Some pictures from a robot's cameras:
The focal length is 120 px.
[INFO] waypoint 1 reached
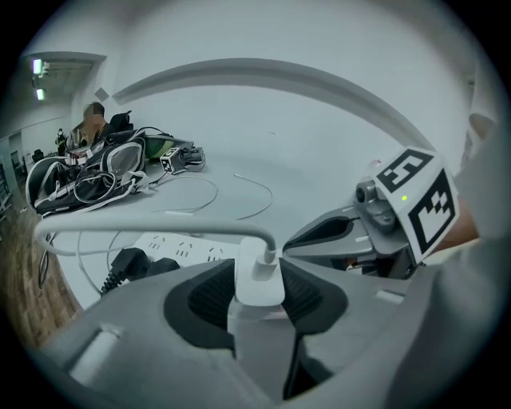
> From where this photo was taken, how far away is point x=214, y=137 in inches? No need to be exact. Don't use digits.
Thirty-eight inches.
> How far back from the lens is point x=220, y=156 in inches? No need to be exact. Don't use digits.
Thirty-two inches.
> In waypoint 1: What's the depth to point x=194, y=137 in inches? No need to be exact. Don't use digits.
Thirty-nine inches.
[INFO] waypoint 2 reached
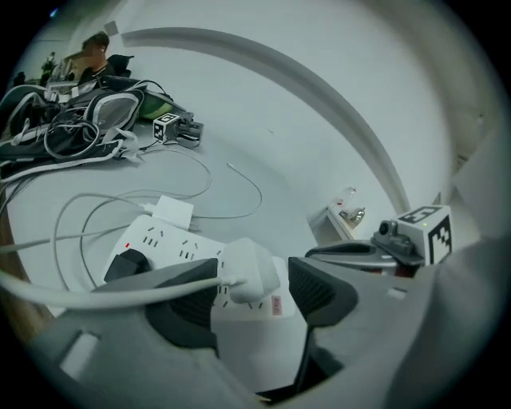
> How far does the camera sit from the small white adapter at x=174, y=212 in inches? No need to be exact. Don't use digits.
Six inches.
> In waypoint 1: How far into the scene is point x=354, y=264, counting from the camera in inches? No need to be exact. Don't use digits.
Four inches.
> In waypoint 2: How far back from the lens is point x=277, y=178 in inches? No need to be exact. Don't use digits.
Thirty inches.
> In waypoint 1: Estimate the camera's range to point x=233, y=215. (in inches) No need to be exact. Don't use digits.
Eleven inches.
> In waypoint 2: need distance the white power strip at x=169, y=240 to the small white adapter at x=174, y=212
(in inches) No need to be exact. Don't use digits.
Two inches.
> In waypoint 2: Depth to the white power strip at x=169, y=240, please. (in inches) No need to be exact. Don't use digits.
Five inches.
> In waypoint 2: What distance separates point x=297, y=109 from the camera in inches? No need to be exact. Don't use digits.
Twenty-nine inches.
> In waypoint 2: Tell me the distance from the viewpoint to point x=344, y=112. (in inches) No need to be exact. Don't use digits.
Twenty-seven inches.
